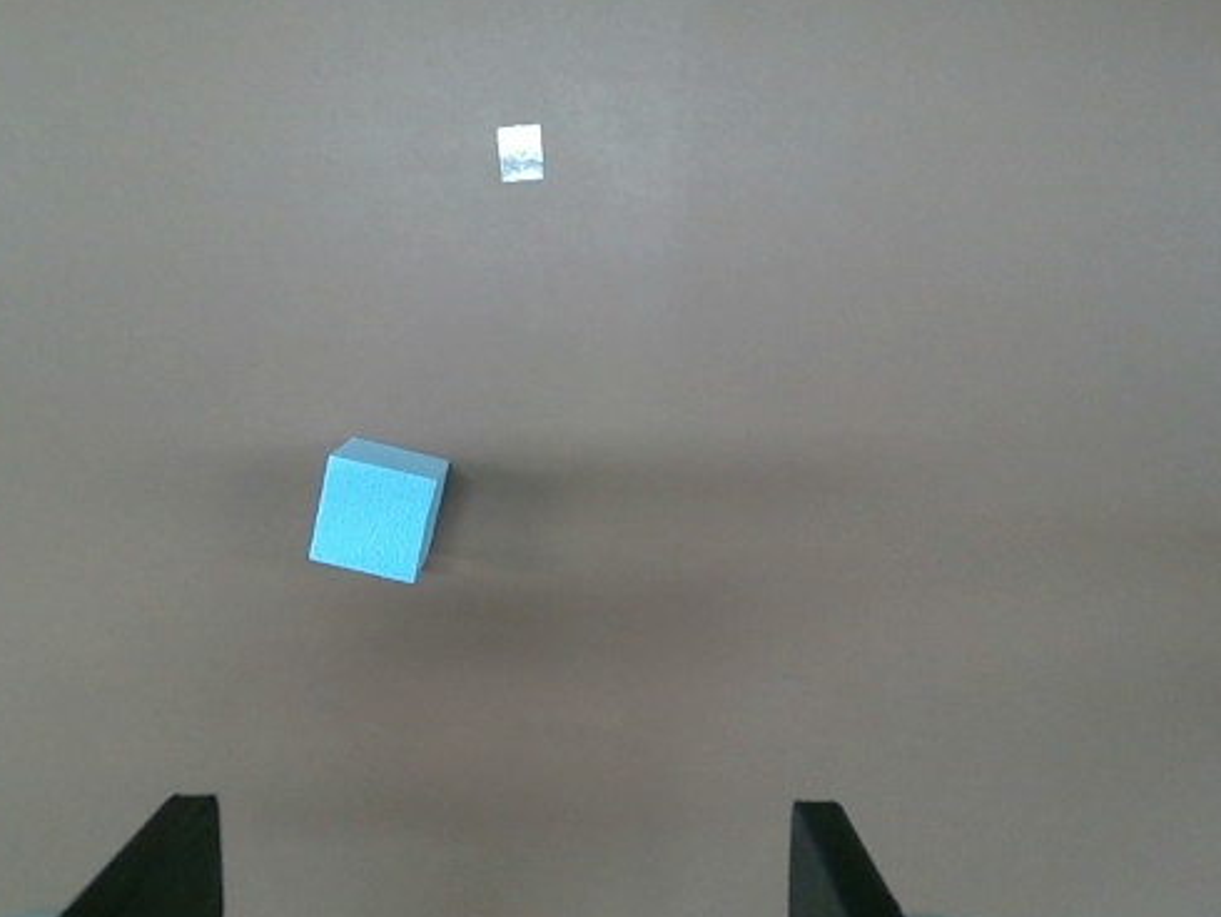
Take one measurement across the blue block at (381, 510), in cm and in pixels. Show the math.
Physical size ≈ 6.3 cm
Edge pixels: (322, 496), (435, 523)
Size in pixels = sqrt((435 - 322)^2 + (523 - 496)^2) = 116 px
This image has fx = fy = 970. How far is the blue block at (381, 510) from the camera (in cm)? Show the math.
Depth = focal length * physical size / size in pixels = 970 * 6.3 / 116 = 52.7 cm
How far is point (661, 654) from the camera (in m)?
0.608
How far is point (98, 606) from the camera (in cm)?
59.7
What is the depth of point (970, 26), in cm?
53.9
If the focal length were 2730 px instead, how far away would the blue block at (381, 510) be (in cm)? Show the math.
Depth = focal length * physical size / size in pixels = 2730 * 6.3 / 116 = 148.3 cm
